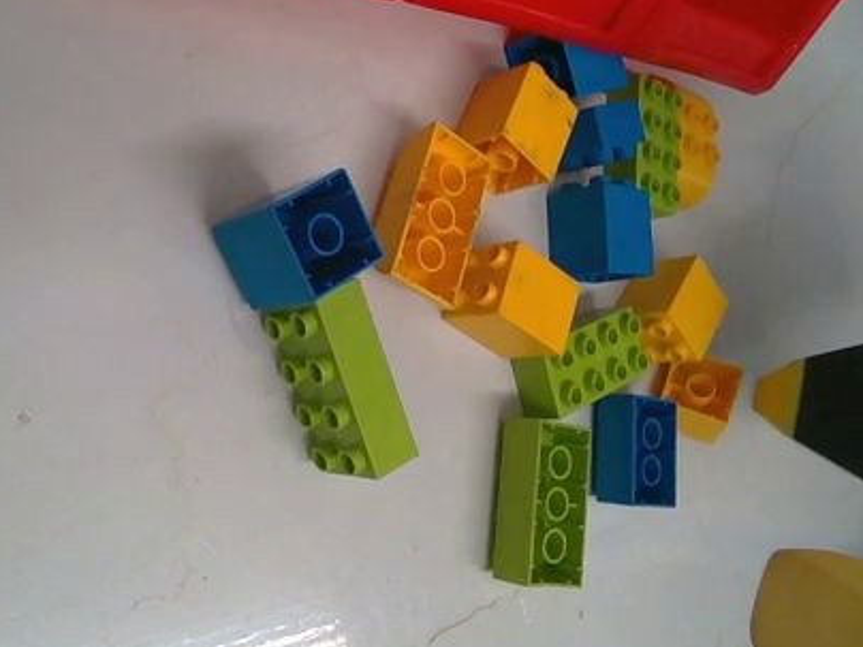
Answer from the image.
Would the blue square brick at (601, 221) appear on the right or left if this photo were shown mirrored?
Left
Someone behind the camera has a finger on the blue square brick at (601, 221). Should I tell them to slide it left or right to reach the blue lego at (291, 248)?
Left
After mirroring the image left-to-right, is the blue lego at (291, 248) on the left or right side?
Right
